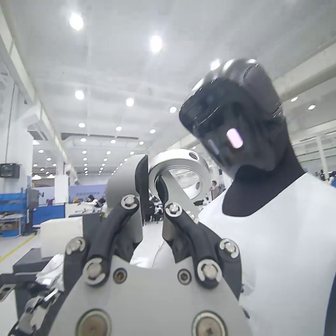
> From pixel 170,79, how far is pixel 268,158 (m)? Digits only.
4.88
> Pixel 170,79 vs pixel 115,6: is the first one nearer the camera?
nope
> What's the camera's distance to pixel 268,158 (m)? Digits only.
0.29
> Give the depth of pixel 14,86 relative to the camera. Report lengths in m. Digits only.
3.75
